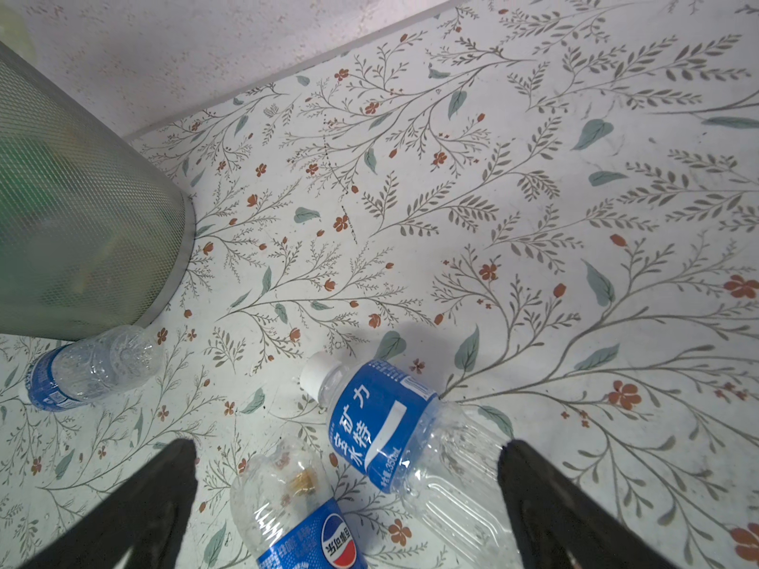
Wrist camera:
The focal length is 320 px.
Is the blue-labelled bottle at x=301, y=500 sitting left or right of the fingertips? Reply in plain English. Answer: left
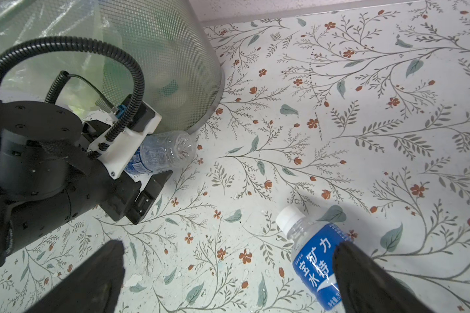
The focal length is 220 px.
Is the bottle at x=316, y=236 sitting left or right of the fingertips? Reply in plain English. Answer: right
